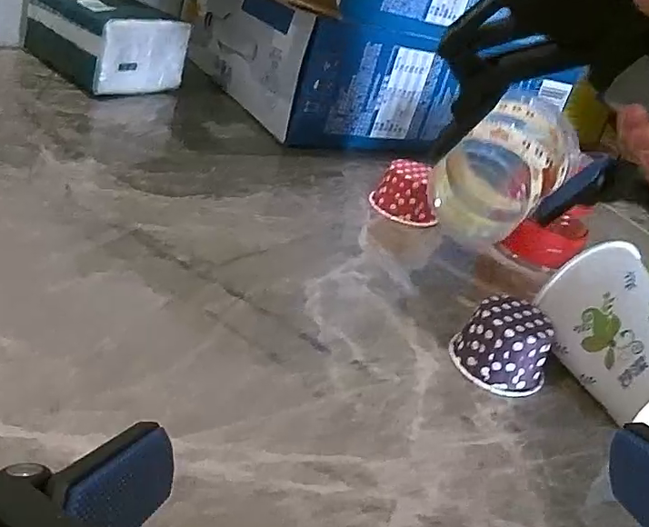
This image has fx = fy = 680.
Weighing the spot at (351,411) against the spot at (561,95) for camera distance, the nearer is the spot at (351,411).
Between the spot at (285,91) and the spot at (2,295), the more distant from the lens is the spot at (285,91).
For the spot at (198,88) versus the spot at (318,94), closer to the camera is the spot at (318,94).
